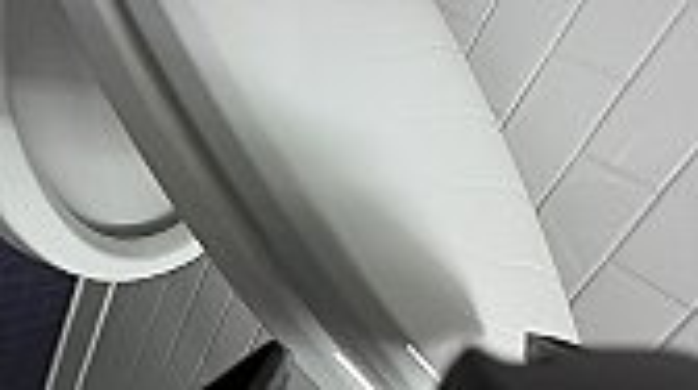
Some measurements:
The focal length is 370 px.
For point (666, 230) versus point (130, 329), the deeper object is point (130, 329).
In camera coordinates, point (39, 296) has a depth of 834mm.
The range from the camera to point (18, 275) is 771mm.
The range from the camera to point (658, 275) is 348mm.
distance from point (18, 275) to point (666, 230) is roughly 1074mm
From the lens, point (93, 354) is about 960mm away.
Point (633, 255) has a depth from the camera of 357mm.
